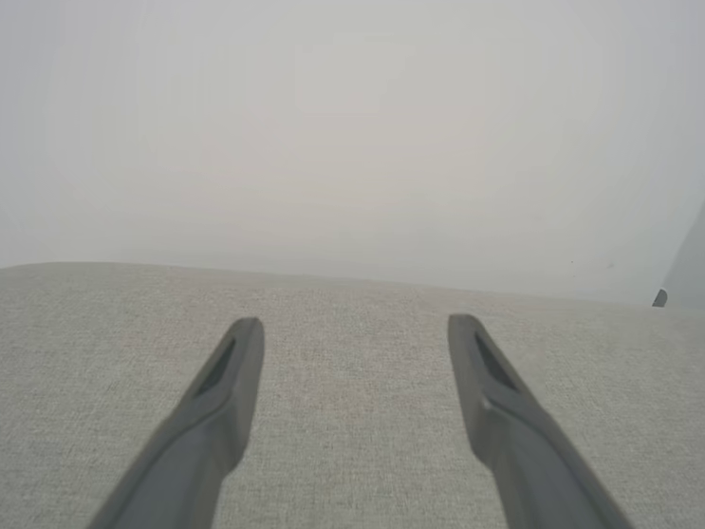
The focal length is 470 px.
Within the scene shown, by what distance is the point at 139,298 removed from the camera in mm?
378

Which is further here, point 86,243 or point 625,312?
point 86,243

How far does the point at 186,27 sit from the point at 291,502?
520mm

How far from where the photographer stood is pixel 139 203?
2.107 ft

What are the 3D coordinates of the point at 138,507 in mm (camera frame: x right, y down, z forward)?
(-29, 33, 64)

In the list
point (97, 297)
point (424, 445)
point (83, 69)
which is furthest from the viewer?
point (83, 69)

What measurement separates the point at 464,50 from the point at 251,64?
25.9cm

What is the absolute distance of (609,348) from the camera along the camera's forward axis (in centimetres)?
34.2

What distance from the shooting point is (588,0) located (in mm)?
530

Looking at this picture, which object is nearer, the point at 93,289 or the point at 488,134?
the point at 93,289

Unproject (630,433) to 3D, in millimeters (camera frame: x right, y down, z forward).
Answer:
(164, 100, 272)

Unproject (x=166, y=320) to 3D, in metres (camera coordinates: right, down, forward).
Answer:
(-0.138, 0.042, 0.351)

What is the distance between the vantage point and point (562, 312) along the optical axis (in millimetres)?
382

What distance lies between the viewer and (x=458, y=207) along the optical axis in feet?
2.190

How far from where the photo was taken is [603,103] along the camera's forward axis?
602mm

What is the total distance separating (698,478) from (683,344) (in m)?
0.136

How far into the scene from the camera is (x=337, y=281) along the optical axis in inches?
16.46

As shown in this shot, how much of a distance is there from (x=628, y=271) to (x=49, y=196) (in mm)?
871

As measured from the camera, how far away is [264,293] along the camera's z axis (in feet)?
1.292

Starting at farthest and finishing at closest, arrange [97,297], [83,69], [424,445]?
1. [83,69]
2. [97,297]
3. [424,445]

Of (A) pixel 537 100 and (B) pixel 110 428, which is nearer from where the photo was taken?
(B) pixel 110 428

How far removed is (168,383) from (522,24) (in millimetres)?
540

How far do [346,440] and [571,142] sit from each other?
54.4cm
